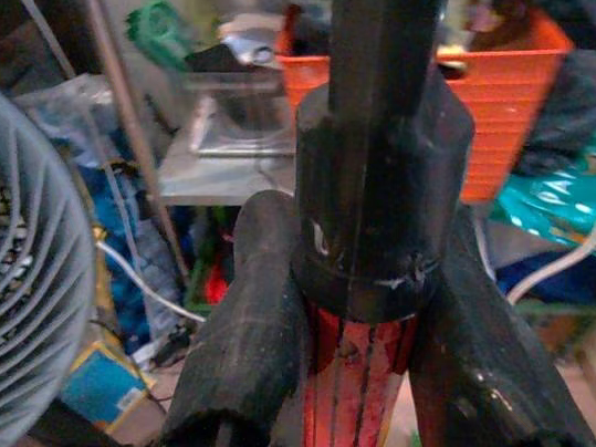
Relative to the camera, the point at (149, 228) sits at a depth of 77.5 cm.
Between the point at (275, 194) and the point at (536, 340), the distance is 5.6 cm.
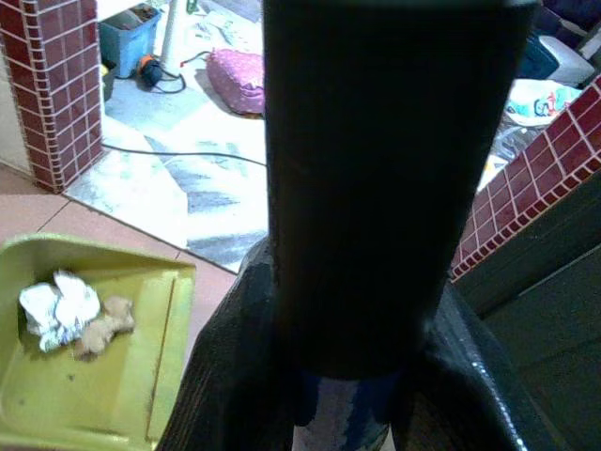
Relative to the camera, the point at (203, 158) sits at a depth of 113.4 cm.
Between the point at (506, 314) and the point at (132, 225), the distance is 85.4 cm.
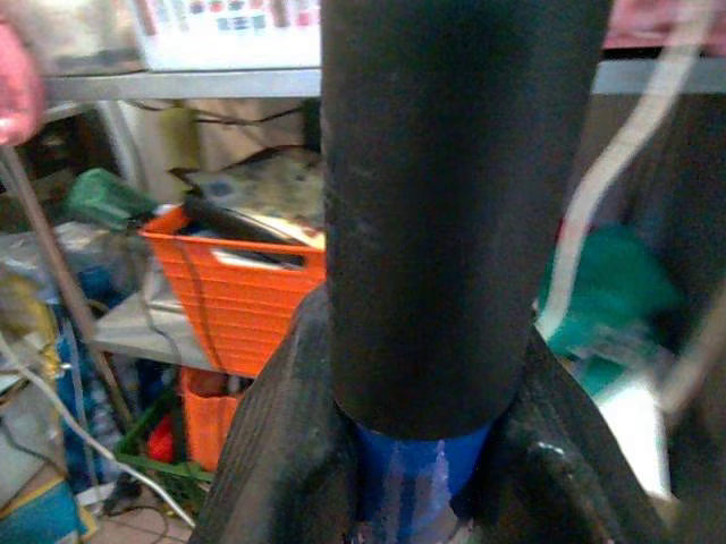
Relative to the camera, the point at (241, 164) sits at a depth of 64.5 cm.
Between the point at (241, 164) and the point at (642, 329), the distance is 57.3 cm.
